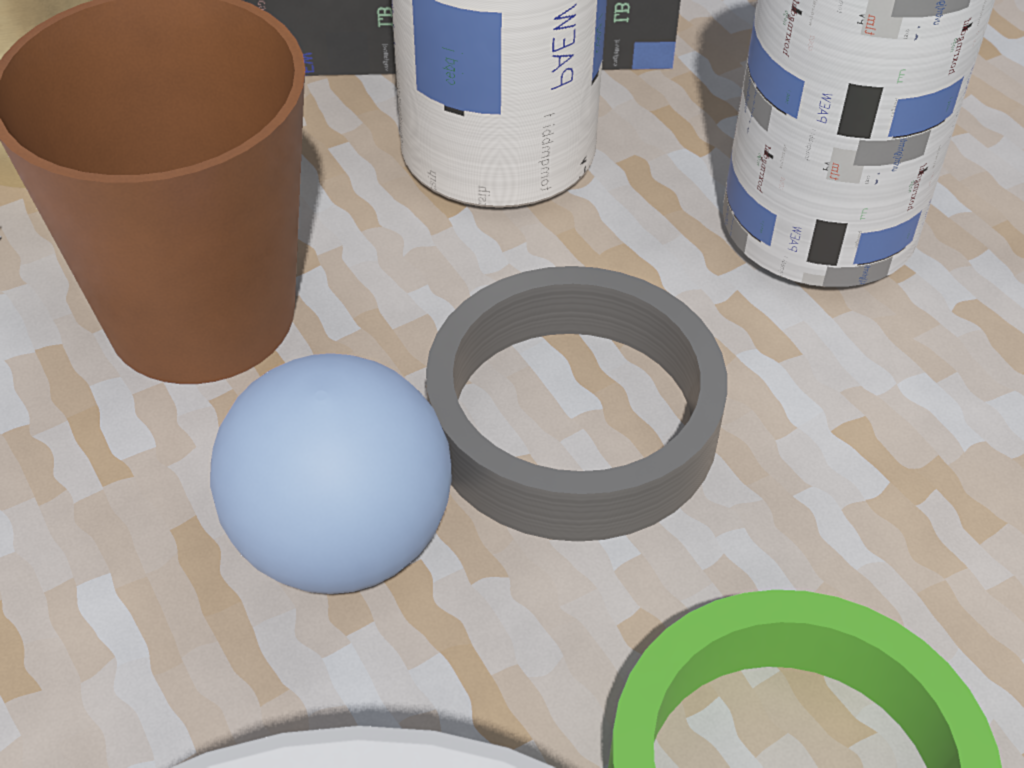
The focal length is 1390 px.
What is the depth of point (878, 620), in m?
0.372
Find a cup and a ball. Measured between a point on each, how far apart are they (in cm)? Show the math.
Cup: pixel (176, 234), depth ≈ 39.1 cm
Ball: pixel (330, 473), depth ≈ 35.7 cm
Offset in the image plane ≈ 8.0 cm
Depth offset = 39.1 − 35.7 = 3.4 cm
Distance = √(offset in the image plane² + depth offset²) = √(8.0² + 3.4²) = 8.7 cm
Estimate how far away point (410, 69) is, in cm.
47.8
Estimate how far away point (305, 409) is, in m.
0.362
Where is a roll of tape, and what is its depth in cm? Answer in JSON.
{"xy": [596, 315], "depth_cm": 46.2}
